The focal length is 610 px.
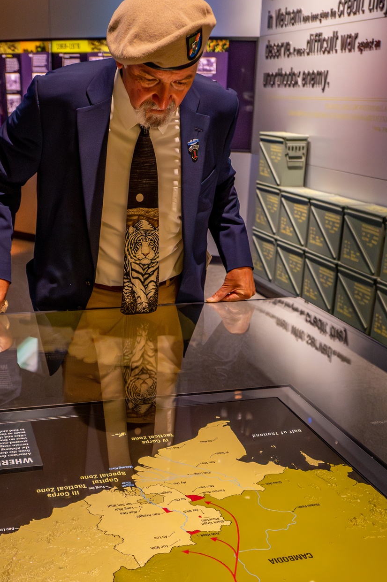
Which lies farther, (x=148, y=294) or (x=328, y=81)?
(x=328, y=81)

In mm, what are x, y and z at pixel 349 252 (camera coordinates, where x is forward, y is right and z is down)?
(4466, 1142, -281)

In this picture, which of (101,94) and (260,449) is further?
(101,94)

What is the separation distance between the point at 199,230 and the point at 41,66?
5.33 m

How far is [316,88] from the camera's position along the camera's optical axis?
5344mm

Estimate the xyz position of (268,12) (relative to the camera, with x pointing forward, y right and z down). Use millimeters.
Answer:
(6108, 753, -2797)

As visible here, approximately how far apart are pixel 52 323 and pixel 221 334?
434 millimetres

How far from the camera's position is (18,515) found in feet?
2.80

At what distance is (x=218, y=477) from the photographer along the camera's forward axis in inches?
38.2

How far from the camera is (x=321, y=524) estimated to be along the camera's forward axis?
0.88 metres

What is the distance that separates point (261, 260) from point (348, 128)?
5.09 feet

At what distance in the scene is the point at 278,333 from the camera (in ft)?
5.16

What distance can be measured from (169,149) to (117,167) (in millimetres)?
175

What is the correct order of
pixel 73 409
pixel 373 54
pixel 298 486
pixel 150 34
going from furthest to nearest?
pixel 373 54 → pixel 150 34 → pixel 73 409 → pixel 298 486

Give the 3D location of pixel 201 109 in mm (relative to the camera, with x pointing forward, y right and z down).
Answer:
(1854, 24, -554)

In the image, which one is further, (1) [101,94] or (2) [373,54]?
(2) [373,54]

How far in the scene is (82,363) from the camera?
1.33m

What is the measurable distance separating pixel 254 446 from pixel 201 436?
96mm

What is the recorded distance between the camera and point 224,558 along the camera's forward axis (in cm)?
79

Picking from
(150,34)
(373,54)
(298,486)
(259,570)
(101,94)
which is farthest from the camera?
(373,54)

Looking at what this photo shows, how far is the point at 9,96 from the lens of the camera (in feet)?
22.4

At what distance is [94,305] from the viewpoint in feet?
6.02

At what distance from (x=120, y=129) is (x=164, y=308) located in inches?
20.6
